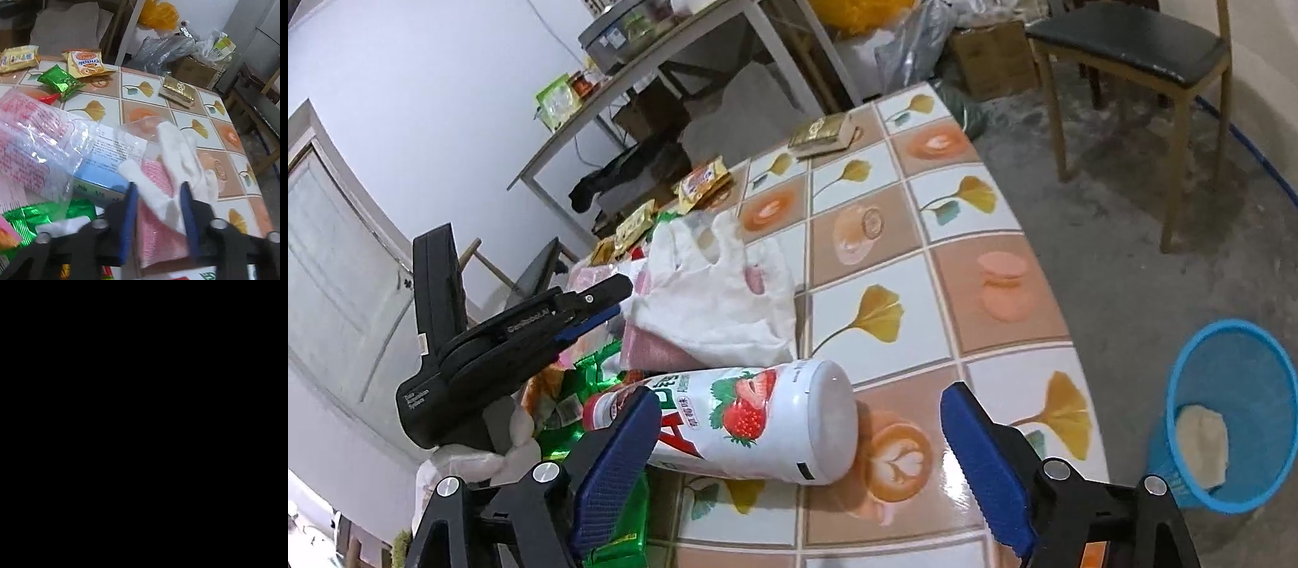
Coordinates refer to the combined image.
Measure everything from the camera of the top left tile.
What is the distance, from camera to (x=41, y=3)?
3.128 ft

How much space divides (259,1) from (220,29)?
62.3 cm

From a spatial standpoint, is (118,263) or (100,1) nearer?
(118,263)

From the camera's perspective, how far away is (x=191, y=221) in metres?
0.082

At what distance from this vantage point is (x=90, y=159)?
0.539ft

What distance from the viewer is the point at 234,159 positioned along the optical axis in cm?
32.5

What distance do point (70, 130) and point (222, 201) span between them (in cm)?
22.7

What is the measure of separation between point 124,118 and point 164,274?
23.4 cm

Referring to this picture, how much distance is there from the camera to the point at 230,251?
0.055 m

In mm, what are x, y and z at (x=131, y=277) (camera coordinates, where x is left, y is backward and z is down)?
(11, -149, 133)

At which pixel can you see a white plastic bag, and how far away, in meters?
(180, 151), 0.160 meters

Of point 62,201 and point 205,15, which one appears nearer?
point 62,201

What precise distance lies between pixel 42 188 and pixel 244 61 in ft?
5.677

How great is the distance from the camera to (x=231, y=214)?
23.8 centimetres

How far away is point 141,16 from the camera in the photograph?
1.311 metres

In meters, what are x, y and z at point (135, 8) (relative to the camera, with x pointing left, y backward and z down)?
(0.029, -0.623, -0.523)

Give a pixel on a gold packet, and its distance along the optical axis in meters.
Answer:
[178, 89], 0.375 meters

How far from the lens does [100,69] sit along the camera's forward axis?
0.355m

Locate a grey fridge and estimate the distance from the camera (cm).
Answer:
[276, 19], 101.4 cm

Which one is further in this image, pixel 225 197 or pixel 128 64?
pixel 128 64
